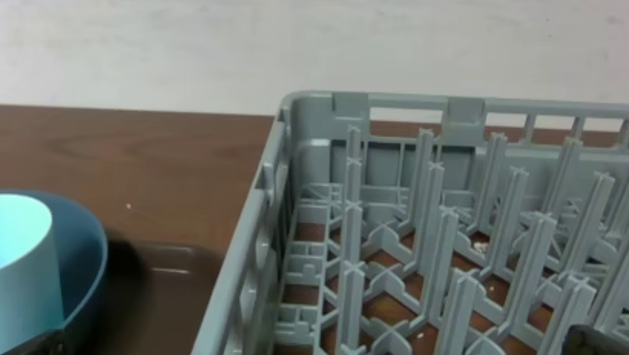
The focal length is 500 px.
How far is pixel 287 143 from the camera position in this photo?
0.371 metres

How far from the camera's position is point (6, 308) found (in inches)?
9.46

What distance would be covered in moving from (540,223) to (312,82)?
0.357m

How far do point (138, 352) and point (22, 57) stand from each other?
47.1 cm

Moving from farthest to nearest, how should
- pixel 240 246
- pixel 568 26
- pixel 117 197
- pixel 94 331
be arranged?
pixel 568 26, pixel 117 197, pixel 94 331, pixel 240 246

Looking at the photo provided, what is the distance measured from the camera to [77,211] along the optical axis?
34.2 cm

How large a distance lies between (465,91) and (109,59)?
425mm

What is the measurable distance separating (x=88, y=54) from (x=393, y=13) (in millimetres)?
363

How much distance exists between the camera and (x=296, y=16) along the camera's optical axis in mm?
556

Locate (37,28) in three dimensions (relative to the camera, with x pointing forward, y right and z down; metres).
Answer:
(0.585, -0.329, -0.177)

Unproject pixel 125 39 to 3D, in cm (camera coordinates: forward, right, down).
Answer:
(58.4, -22.3, -16.3)

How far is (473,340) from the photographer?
28.7 centimetres

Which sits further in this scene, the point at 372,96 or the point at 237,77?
the point at 237,77

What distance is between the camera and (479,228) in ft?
1.319

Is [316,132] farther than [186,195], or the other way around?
[186,195]

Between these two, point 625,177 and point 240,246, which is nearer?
point 240,246

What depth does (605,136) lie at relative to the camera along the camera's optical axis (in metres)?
0.490

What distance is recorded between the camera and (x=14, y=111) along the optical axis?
618 millimetres

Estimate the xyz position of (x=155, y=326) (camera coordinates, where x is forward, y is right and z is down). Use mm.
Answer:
(317, -103, 96)

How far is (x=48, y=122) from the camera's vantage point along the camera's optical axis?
1.944 ft

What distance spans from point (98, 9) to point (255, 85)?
197mm

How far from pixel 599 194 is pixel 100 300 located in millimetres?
316

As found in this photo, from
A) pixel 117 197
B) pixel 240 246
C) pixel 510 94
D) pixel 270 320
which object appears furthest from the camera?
pixel 510 94
